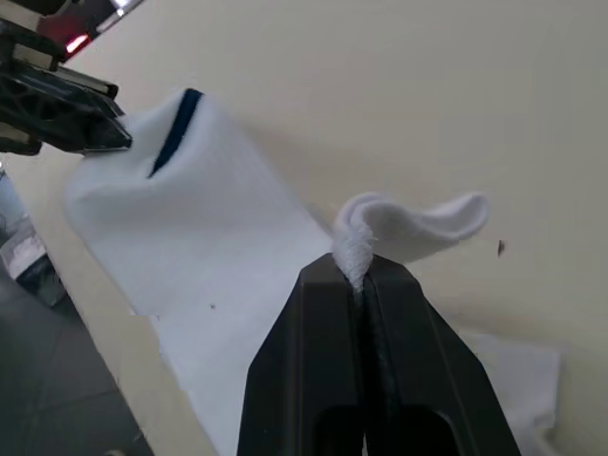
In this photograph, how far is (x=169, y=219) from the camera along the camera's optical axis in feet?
0.55

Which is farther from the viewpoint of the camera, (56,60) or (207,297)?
(56,60)

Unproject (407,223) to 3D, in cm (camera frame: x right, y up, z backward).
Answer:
(2.1, 0.1, -9.4)

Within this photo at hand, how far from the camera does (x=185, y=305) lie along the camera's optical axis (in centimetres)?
16.6

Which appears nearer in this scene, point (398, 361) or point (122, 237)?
point (398, 361)

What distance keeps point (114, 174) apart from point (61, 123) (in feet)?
0.14

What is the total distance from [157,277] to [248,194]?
0.04 meters

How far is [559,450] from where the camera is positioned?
0.14m

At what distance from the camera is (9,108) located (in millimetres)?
201

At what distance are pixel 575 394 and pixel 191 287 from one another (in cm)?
13.5

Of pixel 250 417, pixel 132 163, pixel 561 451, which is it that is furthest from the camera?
pixel 132 163

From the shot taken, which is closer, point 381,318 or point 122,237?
point 381,318

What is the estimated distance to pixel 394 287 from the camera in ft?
0.24

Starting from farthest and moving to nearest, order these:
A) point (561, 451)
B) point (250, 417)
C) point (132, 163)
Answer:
1. point (132, 163)
2. point (561, 451)
3. point (250, 417)

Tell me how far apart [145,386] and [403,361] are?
0.19 m

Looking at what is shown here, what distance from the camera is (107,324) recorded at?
266 millimetres

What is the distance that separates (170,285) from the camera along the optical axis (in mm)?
163

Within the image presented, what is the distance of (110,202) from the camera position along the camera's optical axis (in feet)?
0.58

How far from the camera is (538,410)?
5.91 inches

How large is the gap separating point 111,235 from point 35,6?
0.439ft

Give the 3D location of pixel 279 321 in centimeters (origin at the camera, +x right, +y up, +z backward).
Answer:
(-0.4, -1.4, -7.0)

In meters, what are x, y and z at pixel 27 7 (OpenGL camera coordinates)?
(-0.134, 0.107, -0.218)
